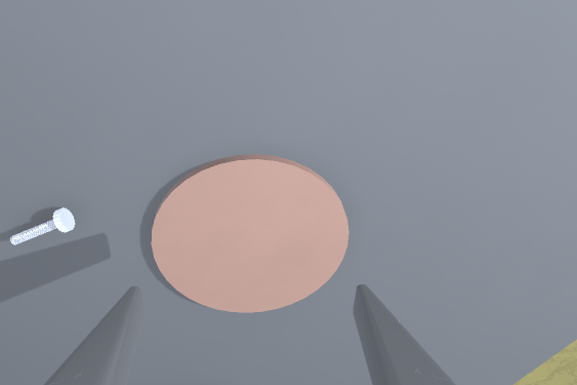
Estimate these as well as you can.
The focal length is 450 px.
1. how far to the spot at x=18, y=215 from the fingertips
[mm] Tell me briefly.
My estimate: 110 mm.
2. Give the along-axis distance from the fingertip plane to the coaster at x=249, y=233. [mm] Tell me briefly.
Something like 57 mm.
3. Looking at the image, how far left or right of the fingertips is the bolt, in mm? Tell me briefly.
It comes to 74 mm left.
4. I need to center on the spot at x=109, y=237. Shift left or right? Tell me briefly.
My answer: left.
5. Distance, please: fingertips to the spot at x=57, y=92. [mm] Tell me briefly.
It measures 97 mm.
